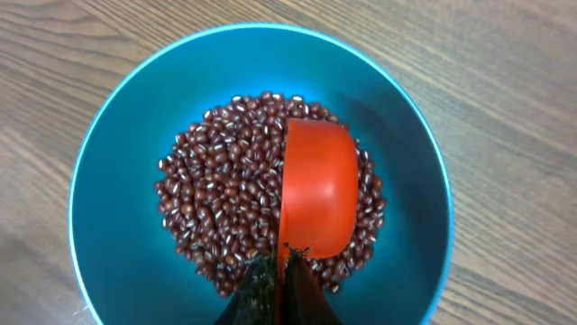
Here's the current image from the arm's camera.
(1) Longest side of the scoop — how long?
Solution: ~55 millimetres
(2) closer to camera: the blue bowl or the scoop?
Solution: the scoop
